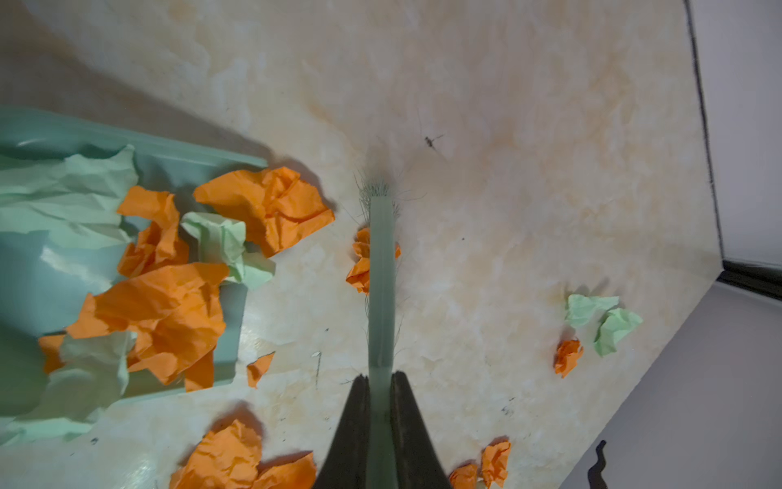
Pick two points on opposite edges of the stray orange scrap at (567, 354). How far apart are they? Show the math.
Real span ~ 4.9 cm
Edge pixels: (557, 373), (577, 339)
Span in the image = sqrt((577 - 557)**2 + (373 - 339)**2) = 39 px
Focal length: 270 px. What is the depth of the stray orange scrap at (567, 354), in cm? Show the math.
Distance from the camera = focal length * real span / span in the image = 270 * 4.9 / 39 = 33.9 cm
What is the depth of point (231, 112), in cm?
15.9
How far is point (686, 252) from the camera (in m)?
0.410
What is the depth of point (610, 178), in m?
0.300
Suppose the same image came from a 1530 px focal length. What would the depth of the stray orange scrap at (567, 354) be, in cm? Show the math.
Distance from the camera = focal length * real span / span in the image = 1530 * 4.9 / 39 = 192.2 cm
